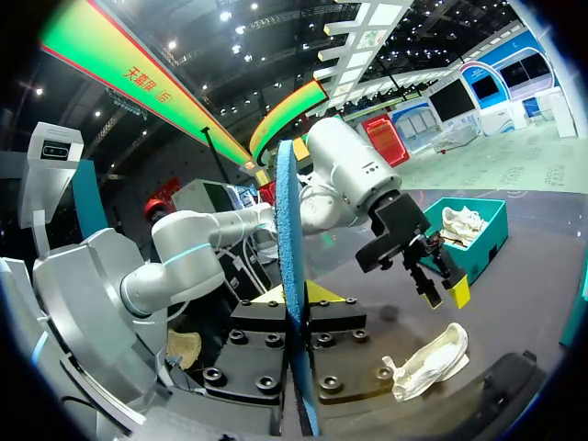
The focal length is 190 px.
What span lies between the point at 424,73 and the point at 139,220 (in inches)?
559.48

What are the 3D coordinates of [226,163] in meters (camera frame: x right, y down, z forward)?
(-3.109, -2.100, 7.890)

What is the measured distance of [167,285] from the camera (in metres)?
0.313

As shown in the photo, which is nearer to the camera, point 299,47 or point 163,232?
point 163,232

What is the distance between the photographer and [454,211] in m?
0.613

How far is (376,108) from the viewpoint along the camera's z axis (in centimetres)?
767.8

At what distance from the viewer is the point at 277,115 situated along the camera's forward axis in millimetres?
7133

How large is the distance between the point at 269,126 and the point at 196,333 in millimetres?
7523

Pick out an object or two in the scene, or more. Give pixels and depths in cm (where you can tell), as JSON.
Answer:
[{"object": "shoe", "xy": [427, 363]}, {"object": "insole", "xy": [291, 286], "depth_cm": 8.6}]

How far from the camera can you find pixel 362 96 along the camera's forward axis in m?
7.938

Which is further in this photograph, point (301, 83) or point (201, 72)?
point (301, 83)

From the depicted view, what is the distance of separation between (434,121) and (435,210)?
840.2 cm

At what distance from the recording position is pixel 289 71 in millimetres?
5842

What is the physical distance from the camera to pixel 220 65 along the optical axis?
431.3cm

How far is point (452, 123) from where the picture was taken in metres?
4.994

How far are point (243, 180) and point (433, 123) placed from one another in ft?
28.538

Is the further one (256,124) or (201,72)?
(256,124)

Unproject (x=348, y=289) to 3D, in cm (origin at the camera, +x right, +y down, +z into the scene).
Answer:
(21.6, 33.6, 77.0)
